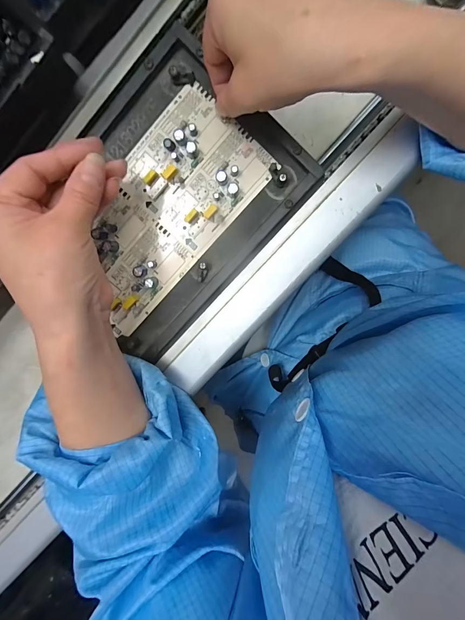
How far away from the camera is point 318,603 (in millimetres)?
137

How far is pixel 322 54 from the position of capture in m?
0.166

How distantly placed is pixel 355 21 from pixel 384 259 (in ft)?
1.068

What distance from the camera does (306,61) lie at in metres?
0.170

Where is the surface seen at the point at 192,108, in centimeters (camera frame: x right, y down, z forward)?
(-3.4, -17.0, 26.1)

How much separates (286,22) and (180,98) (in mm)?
124

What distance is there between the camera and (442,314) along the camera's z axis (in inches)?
8.96

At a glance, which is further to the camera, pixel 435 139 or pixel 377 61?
pixel 435 139

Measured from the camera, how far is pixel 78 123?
0.258m

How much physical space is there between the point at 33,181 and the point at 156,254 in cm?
11.2

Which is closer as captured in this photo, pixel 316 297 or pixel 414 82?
pixel 414 82

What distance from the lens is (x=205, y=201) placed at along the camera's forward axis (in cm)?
27.3

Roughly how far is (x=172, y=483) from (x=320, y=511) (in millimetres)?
150

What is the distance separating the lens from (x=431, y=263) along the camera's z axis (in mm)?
429

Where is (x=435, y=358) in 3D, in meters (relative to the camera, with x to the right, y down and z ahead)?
(0.126, 0.030, 0.193)

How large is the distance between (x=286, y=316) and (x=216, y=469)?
257 mm

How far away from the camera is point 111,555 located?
22.9 cm

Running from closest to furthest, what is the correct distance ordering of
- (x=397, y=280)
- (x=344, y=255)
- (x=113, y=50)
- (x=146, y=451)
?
(x=146, y=451)
(x=113, y=50)
(x=397, y=280)
(x=344, y=255)

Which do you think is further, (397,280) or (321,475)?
(397,280)

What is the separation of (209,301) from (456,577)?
228 mm

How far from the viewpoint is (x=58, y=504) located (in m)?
0.242

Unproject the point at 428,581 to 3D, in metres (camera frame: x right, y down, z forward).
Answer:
(0.094, 0.130, 0.148)

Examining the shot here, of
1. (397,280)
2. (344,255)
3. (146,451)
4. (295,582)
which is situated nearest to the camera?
(295,582)
